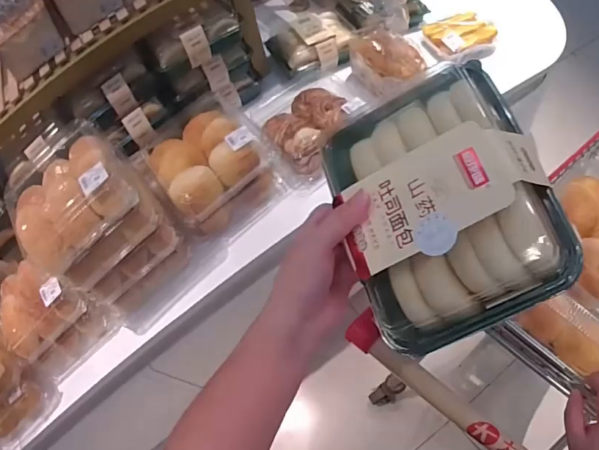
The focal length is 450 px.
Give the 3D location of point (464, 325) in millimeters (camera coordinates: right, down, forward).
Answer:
(119, 74, 308)

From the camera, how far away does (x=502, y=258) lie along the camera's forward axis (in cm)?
28.2

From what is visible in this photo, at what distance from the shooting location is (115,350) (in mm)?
817

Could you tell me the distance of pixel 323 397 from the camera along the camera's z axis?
50.86 inches

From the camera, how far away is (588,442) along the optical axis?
0.304 meters

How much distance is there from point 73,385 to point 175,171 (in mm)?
476

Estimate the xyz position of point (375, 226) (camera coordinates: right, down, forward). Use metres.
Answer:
(0.053, 0.001, 0.316)

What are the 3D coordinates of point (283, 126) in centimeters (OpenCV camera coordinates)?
(-3.8, -19.8, 90.1)

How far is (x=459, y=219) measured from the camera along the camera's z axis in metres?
0.280

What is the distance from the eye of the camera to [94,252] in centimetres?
68.7

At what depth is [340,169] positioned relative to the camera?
395 millimetres

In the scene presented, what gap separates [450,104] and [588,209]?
45.0 cm

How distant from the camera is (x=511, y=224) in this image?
0.277 metres

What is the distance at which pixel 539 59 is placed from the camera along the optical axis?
95.9cm
